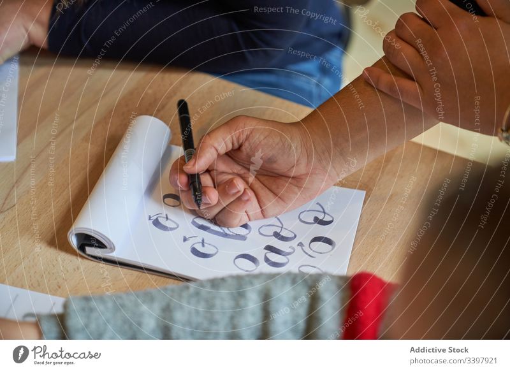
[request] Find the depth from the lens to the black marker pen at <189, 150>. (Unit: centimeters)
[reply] Roughly 67.2 cm.
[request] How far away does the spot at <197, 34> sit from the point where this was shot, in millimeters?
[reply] 769 mm.
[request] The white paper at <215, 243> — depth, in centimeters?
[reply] About 63.5 cm from the camera.
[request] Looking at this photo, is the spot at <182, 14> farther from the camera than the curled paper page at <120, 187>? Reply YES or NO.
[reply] YES
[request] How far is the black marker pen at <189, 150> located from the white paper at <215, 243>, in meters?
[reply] Best guess: 0.086 m.
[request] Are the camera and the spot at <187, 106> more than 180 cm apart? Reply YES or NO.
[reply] NO
